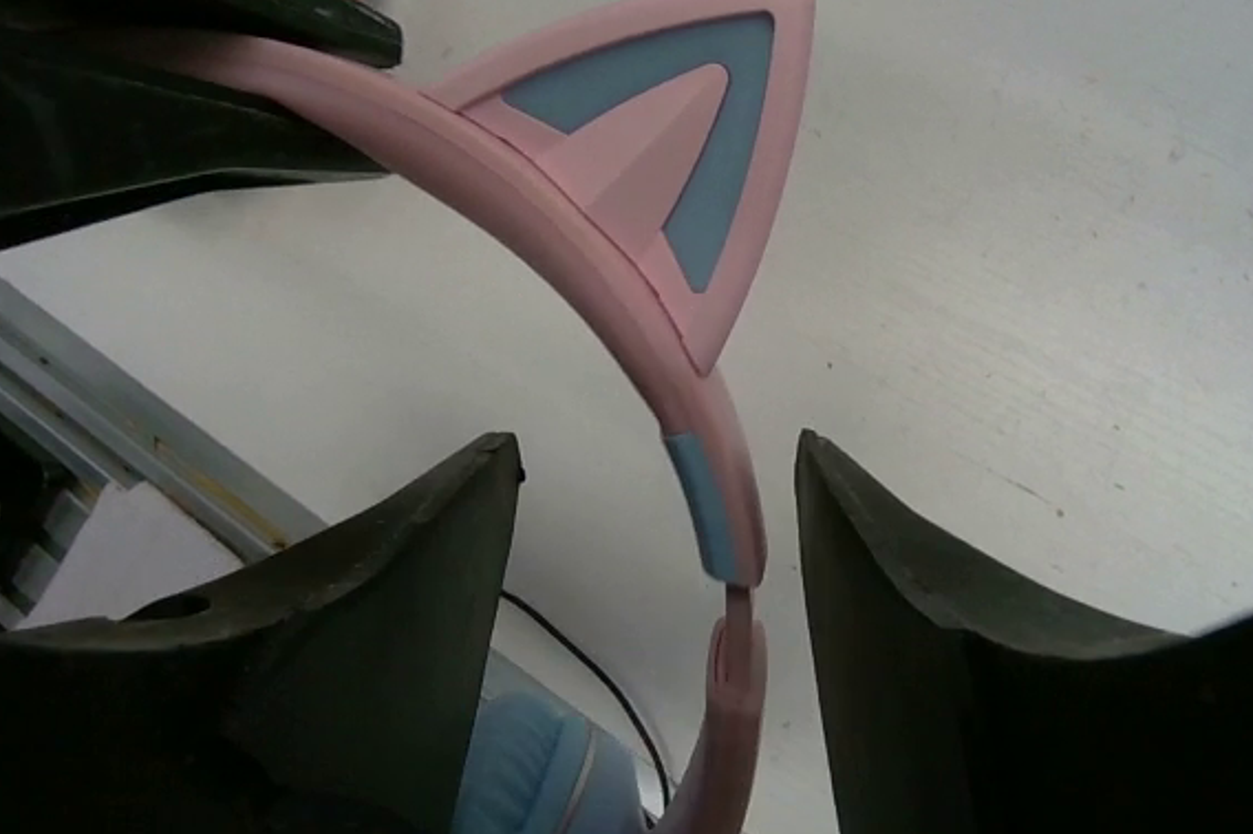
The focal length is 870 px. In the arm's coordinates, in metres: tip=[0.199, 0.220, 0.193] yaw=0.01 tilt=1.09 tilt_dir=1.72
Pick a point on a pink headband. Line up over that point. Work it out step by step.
Pink headband: at (638, 201)
Spot straight below the gripper: (804, 491)
Gap right in the picture ~ 0.011 m, after correcting for the viewing angle (in raw pixels, the point is left of the landing spot)
Gap up in the picture ~ 0.029 m
Picture right, in the arm's axes = (cos(yaw), sin(yaw)) = (cos(0.01), sin(0.01)) = (1.000, 0.010)
Picture up, in the arm's axes = (-sin(yaw), cos(yaw)) = (-0.010, 1.000)
Move = gap right * picture right + gap up * picture up = 0.011 * (1.000, 0.010) + 0.029 * (-0.010, 1.000) = (0.011, 0.029) m
New position = tip + move = (0.199, 0.220) + (0.011, 0.029) = (0.210, 0.249) m
Length of the move = sqrt(0.011**2 + 0.029**2) = 0.031 m
Lined up already (within 0.02 m)? 0.031 >= 0.02, so no
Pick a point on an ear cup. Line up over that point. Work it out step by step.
Ear cup: at (565, 764)
Spot straight below the gripper: (804, 491)
Gap right in the picture ~ -0.015 m
Gap up in the picture ~ -0.051 m
Picture right, in the arm's axes = (cos(yaw), sin(yaw)) = (cos(0.01), sin(0.01)) = (1.000, 0.010)
Picture up, in the arm's axes = (-sin(yaw), cos(yaw)) = (-0.010, 1.000)
Move = gap right * picture right + gap up * picture up = -0.015 * (1.000, 0.010) + (-0.051) * (-0.010, 1.000) = (-0.014, -0.051) m
New position = tip + move = (0.199, 0.220) + (-0.014, -0.051) = (0.185, 0.169) m
Length of the move = sqrt((-0.014)**2 + (-0.051)**2) = 0.053 m
Lined up already (within 0.02 m)? 0.053 >= 0.02, so no
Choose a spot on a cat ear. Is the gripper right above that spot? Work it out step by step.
Cat ear: at (654, 104)
Spot straight below the gripper: (804, 491)
Gap right in the picture ~ 0.013 m, after correcting for the viewing angle (in raw pixels, the point is left of the landing spot)
Gap up in the picture ~ 0.041 m
Picture right, in the arm's axes = (cos(yaw), sin(yaw)) = (cos(0.01), sin(0.01)) = (1.000, 0.010)
Picture up, in the arm's axes = (-sin(yaw), cos(yaw)) = (-0.010, 1.000)
Move = gap right * picture right + gap up * picture up = 0.013 * (1.000, 0.010) + 0.041 * (-0.010, 1.000) = (0.013, 0.041) m
New position = tip + move = (0.199, 0.220) + (0.013, 0.041) = (0.212, 0.261) m
Length of the move = sqrt(0.013**2 + 0.041**2) = 0.043 m
Lined up (within 0.02 m)? 0.043 >= 0.02, so no
